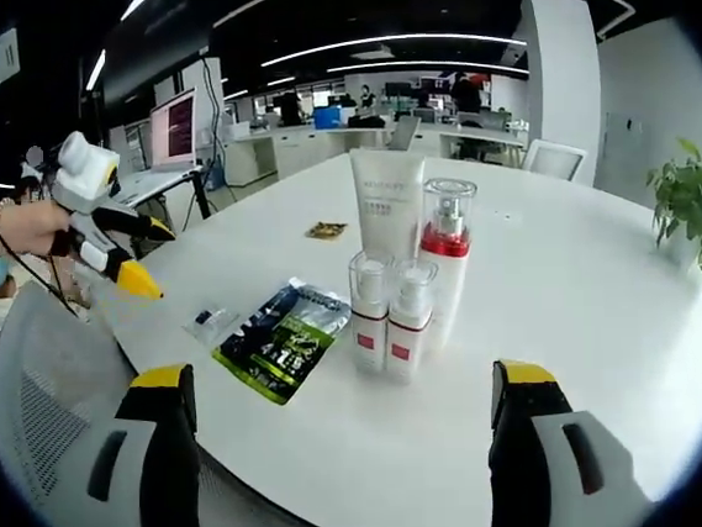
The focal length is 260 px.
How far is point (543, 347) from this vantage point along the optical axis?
223 millimetres

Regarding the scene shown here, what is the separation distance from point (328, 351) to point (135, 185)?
32.18 inches

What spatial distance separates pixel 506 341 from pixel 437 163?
875 mm

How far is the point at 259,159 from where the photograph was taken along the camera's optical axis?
348.8cm

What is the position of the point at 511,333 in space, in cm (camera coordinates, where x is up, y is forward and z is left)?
(-8.2, 25.1, -18.4)

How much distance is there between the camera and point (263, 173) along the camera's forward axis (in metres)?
3.628

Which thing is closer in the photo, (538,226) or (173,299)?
(173,299)

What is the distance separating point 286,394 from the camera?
21.7cm

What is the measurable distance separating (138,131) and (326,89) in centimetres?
408.8

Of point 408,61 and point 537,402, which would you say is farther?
point 408,61

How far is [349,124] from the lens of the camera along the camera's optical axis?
100.04 inches

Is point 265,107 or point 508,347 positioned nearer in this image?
point 508,347

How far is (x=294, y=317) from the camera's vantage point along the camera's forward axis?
299mm

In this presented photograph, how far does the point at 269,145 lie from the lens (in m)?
3.457

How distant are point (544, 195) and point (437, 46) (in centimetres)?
547.3

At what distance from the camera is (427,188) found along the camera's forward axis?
0.176 meters

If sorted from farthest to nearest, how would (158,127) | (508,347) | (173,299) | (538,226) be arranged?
1. (158,127)
2. (538,226)
3. (173,299)
4. (508,347)

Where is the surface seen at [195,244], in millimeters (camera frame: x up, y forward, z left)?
(37, 497, 339)

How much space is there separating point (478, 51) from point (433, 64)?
3.698 feet

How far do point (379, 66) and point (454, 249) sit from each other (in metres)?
6.186

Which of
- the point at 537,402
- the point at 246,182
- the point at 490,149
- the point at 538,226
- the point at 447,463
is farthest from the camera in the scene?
the point at 246,182

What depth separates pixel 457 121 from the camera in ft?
9.987

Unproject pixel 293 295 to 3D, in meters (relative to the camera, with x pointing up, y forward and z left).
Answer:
(-0.043, 0.338, 0.076)
